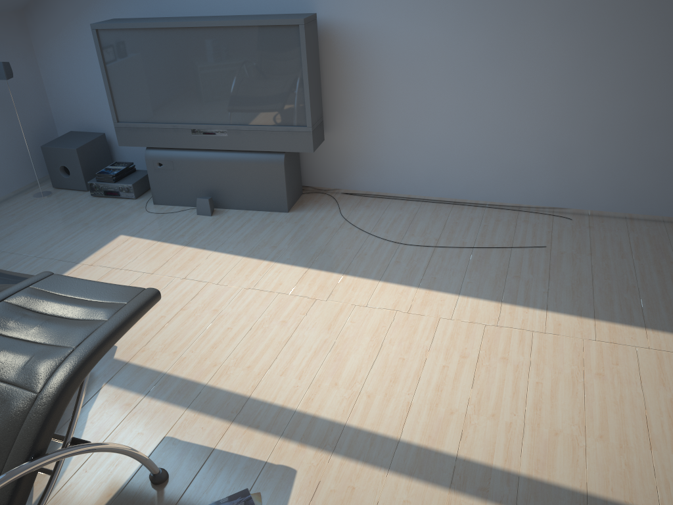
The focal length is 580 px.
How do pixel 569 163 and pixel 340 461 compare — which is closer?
pixel 340 461

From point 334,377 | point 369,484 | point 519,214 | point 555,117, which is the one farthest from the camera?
point 519,214

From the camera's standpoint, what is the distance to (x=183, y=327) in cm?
333

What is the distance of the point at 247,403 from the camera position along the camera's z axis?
2757 millimetres

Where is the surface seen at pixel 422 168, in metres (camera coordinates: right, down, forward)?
(0.68, -0.66, 4.62)

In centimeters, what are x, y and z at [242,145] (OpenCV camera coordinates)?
(-73, -83, 454)

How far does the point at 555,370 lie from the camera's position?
9.34ft

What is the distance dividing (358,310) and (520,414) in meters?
1.12

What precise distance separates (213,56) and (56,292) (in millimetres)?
2463

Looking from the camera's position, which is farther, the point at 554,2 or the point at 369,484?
the point at 554,2

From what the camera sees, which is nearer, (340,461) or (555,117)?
(340,461)

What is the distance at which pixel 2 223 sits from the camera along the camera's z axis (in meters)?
4.77

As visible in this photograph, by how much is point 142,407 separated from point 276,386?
639 mm

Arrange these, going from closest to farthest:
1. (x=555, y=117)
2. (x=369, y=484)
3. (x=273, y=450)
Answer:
(x=369, y=484), (x=273, y=450), (x=555, y=117)

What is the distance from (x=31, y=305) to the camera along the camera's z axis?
2.33 metres

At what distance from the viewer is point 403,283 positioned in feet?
11.9

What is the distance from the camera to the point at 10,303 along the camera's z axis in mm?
2333

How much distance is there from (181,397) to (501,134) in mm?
2916

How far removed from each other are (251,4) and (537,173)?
252 cm

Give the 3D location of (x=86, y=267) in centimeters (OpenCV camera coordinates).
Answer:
(-173, 10, 404)

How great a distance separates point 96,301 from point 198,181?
2.53 metres

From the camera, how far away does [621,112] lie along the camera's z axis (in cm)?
396

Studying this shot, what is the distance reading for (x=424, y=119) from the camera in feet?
14.5
